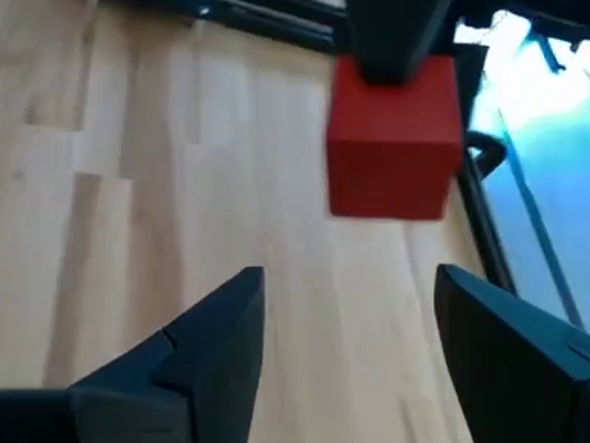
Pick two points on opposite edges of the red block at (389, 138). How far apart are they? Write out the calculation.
Real size ≈ 3.1 cm
Opposite edges: (327, 138), (462, 138)
Size in the image = 462 - 327 = 135 px
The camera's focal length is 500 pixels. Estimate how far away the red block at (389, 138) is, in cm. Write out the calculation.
Depth = focal length * real size / size in the image = 500 * 3.1 / 135 = 11.5 cm
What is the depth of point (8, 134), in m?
0.390
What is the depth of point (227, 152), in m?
0.476
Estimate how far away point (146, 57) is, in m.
0.493
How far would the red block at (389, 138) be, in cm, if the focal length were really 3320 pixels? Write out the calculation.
Depth = focal length * real size / size in the image = 3320 * 3.1 / 135 = 76.2 cm
